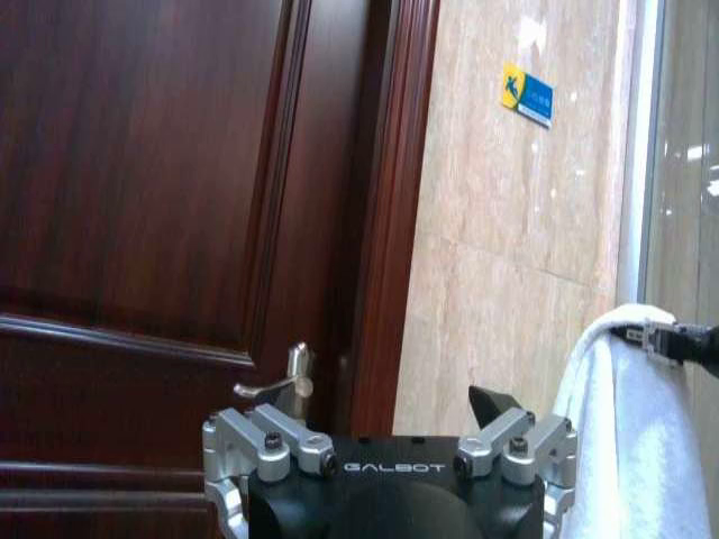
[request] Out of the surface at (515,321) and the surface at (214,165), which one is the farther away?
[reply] I'd go with the surface at (515,321).
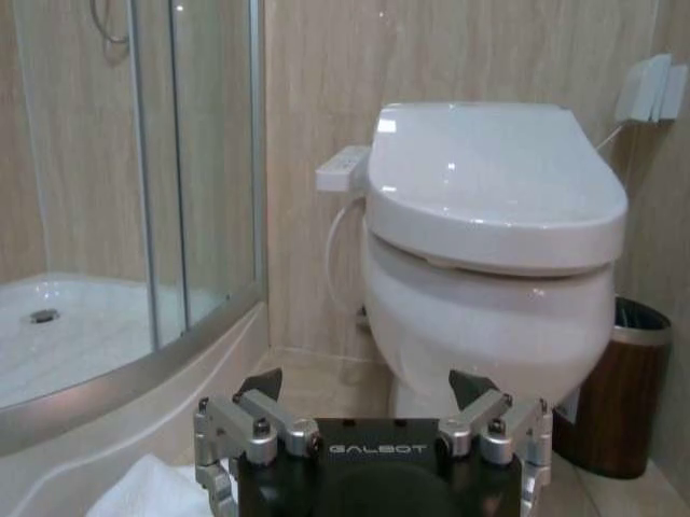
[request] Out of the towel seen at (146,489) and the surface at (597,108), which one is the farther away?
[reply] I'd go with the surface at (597,108).
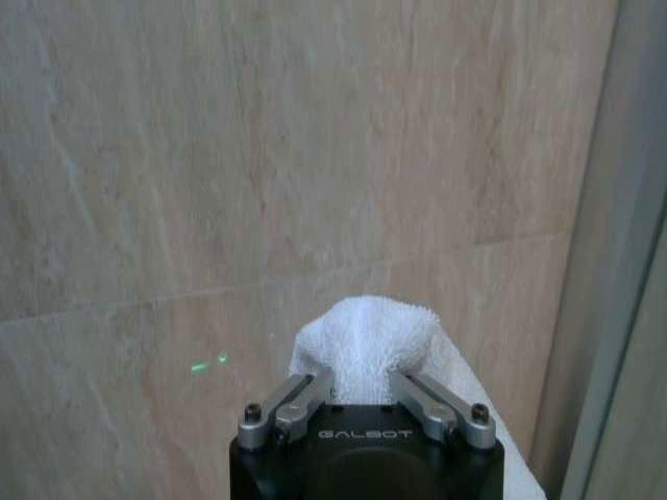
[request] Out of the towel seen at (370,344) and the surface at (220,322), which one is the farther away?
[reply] I'd go with the surface at (220,322).
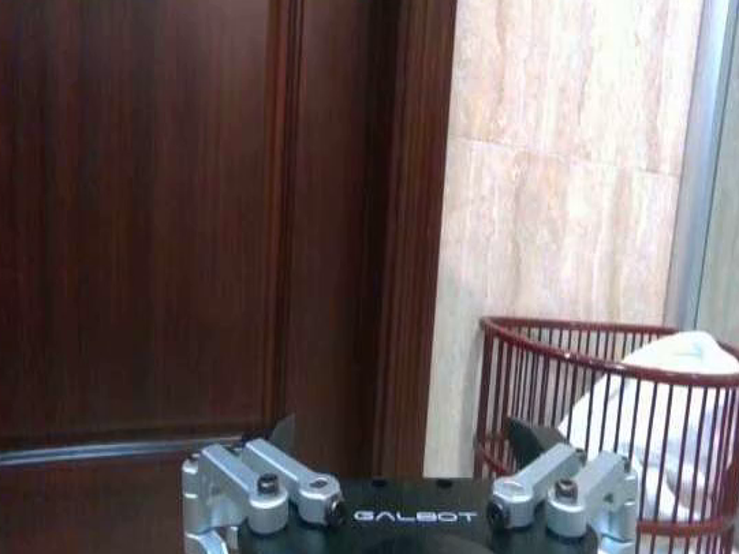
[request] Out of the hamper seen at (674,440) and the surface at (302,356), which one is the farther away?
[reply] I'd go with the surface at (302,356).
